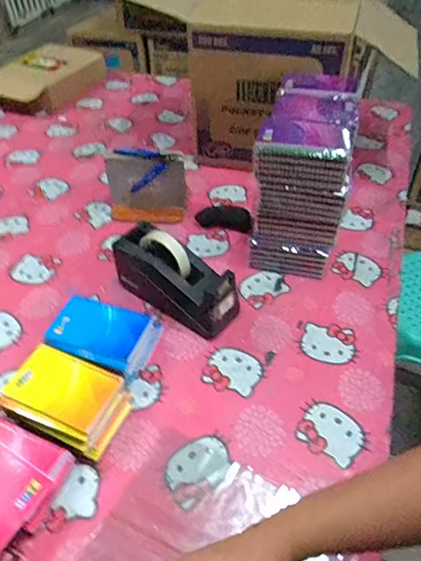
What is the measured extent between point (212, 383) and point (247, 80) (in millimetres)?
592

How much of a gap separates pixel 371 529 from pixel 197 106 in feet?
2.841

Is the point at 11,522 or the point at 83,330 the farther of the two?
the point at 83,330

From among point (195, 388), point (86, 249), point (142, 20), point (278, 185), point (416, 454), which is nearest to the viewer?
point (416, 454)

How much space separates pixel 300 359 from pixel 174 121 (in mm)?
831

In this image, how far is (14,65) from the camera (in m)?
1.294

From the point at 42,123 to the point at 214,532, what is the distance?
1.081 m

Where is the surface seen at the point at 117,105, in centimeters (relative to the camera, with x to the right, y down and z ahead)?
(-26.5, -50.1, 129.6)

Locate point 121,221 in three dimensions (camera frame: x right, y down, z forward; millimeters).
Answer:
(-174, -116, 891)

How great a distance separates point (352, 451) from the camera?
563 mm

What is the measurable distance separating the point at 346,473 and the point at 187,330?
11.54 inches

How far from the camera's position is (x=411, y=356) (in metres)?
1.013

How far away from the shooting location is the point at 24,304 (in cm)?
74.3

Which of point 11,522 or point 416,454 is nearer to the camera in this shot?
point 416,454

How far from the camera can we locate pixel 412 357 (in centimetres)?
101.3

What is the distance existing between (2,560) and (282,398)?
0.365 metres

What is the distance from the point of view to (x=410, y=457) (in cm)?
39.4

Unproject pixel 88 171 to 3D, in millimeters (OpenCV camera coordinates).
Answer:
(-276, -246, 1025)

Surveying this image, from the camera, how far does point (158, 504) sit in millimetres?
522

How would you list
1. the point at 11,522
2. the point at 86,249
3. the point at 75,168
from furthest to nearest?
the point at 75,168 → the point at 86,249 → the point at 11,522

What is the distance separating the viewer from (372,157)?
1.086 metres

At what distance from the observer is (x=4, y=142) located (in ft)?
3.733
